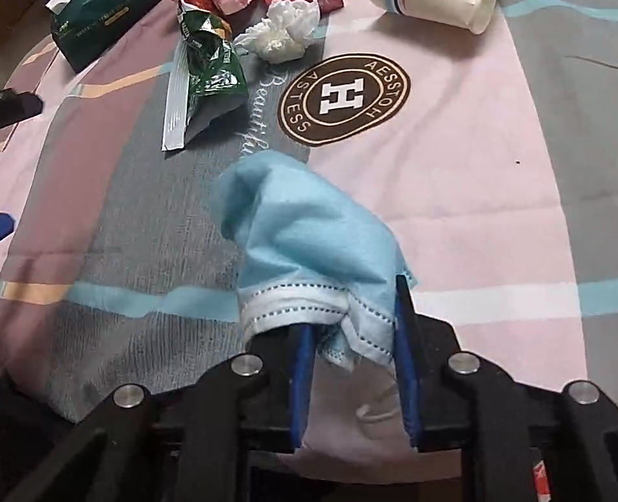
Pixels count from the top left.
If you measured straight from pixel (x=31, y=108) to pixel (x=50, y=104) with a ruler, what would you get, in cm? Tell me briefly. Estimated: 25 cm.
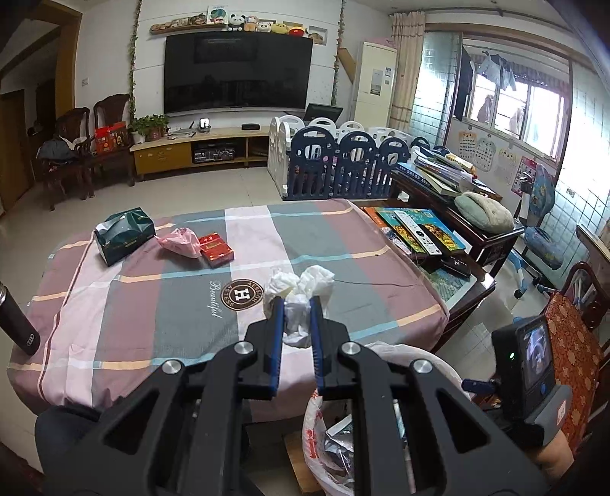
If you measured straight from pixel (x=303, y=100) to pixel (x=457, y=119) with a ruler, what would you get, in cm? Tell me briefly. Estimated: 241 cm.
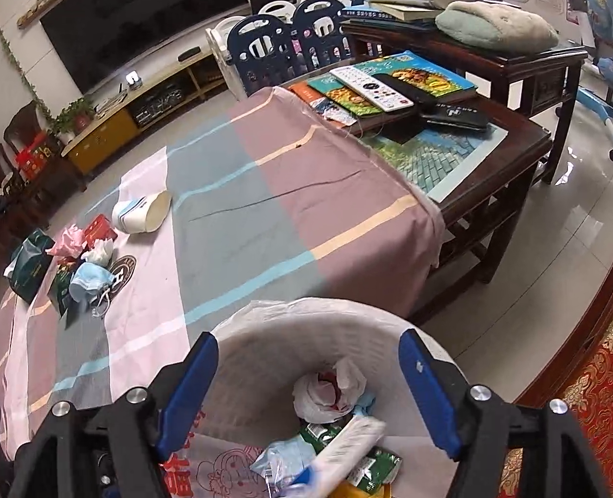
If you measured straight from pixel (x=260, y=322) to pixel (x=432, y=260) with a ruler, what would you get, in cm? Tell me briefly. Estimated: 20 cm.
